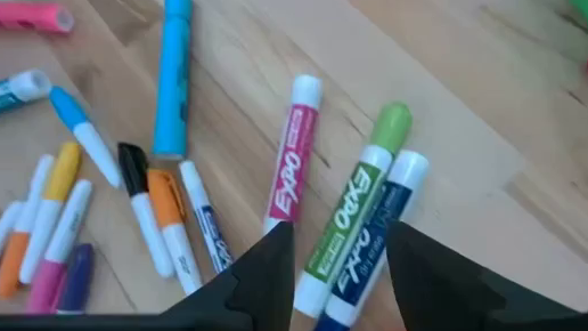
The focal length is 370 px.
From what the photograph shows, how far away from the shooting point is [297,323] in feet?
0.641

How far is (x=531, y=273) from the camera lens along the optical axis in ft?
0.590

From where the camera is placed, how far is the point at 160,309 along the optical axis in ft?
0.692

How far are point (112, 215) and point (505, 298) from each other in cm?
22.7

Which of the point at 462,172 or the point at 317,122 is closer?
the point at 462,172

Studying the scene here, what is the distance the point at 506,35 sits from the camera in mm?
213

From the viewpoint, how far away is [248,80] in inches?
9.34

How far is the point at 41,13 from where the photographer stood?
0.864 ft

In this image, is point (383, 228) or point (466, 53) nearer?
point (383, 228)

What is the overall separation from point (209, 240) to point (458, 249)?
13.4 centimetres

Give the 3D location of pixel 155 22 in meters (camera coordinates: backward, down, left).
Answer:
(-0.263, -0.101, 0.097)

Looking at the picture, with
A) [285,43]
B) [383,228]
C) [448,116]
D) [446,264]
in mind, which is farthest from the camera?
[285,43]

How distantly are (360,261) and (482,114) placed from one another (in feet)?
0.355

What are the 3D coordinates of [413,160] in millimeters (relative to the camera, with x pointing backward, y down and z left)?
(-188, -3, -61)

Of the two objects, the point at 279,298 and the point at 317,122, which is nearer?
the point at 279,298

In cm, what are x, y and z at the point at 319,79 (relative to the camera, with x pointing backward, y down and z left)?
(-21.4, -5.0, -1.5)

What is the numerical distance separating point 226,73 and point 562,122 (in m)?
0.199

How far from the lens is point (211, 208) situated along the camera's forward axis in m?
0.216

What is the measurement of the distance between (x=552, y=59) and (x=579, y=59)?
14mm

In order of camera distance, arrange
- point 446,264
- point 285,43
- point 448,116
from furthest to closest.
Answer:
point 285,43
point 448,116
point 446,264

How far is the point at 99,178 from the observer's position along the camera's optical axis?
23.9 cm

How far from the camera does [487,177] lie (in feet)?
0.641

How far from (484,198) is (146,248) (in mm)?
195
